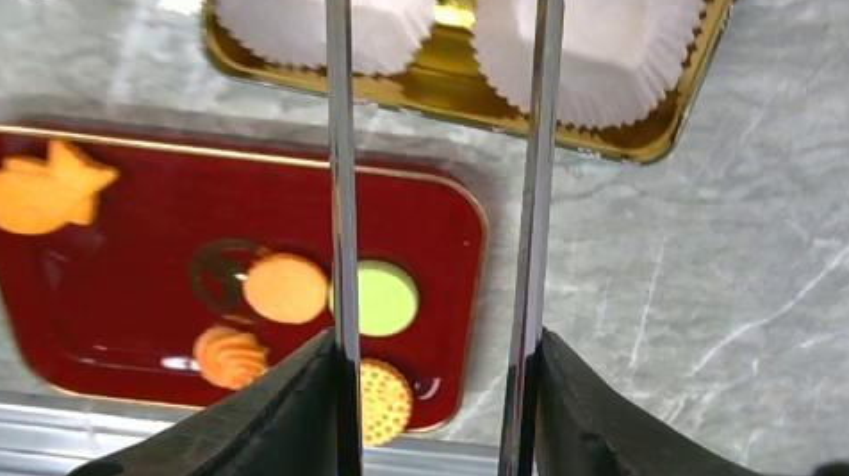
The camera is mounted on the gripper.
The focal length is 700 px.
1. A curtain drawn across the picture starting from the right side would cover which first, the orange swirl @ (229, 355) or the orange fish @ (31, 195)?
the orange swirl
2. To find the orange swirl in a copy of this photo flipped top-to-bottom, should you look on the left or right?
left
